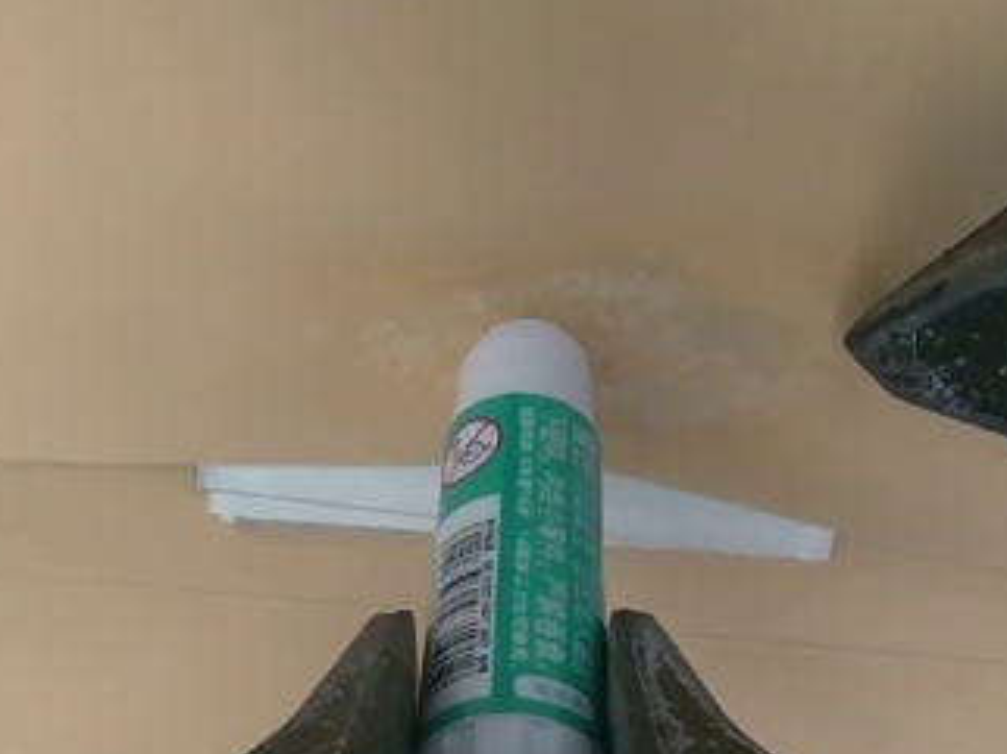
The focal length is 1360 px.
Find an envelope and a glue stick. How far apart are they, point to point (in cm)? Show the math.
Envelope: at (273, 64), depth ≈ 16.5 cm
Glue stick: at (511, 724), depth ≈ 12.6 cm
Offset in the image plane ≈ 7.9 cm
Depth offset = 16.5 − 12.6 = 3.9 cm
Distance = √(offset in the image plane² + depth offset²) = √(7.9² + 3.9²) = 8.8 cm
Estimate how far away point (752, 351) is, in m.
0.195
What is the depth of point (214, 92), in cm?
16.4
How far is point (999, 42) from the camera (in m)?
0.185
